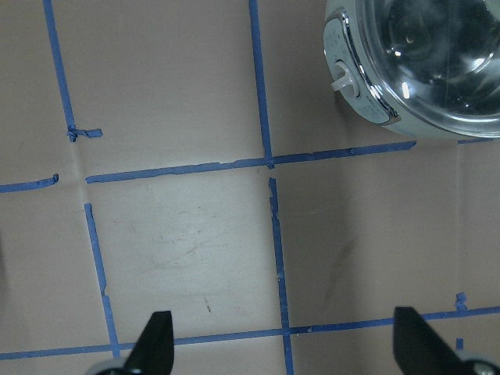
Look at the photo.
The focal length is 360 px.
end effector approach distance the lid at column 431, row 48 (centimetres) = 23.7
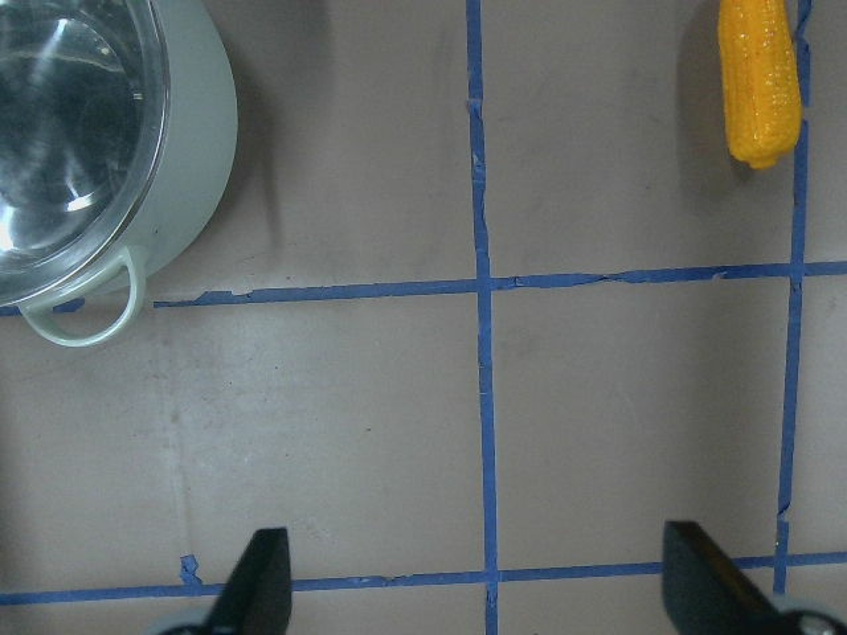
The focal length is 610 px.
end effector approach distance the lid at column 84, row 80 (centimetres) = 24.4
